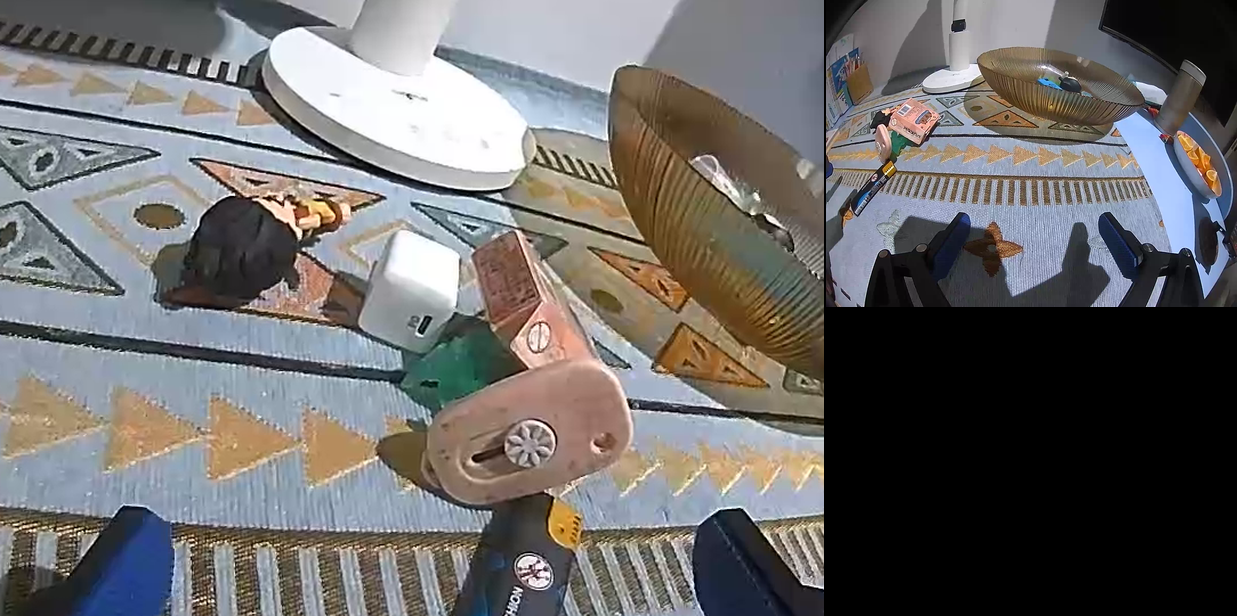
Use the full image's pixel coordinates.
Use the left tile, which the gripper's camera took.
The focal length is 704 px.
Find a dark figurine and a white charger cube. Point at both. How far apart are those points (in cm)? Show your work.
Dark figurine: at (248, 250), depth: about 20.2 cm
White charger cube: at (413, 290), depth: about 22.0 cm
Offset across the image: about 5.0 cm
Depth offset = 22.0 - 20.2 = 1.8 cm
Total distance = sqrt(offset across the image^2 + depth offset^2) = sqrt(5.0^2 + 1.8^2) = 5.3 cm
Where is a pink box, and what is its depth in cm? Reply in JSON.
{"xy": [527, 308], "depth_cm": 20.5}
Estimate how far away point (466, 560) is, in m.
0.180
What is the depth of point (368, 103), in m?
0.333
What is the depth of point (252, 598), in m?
0.148
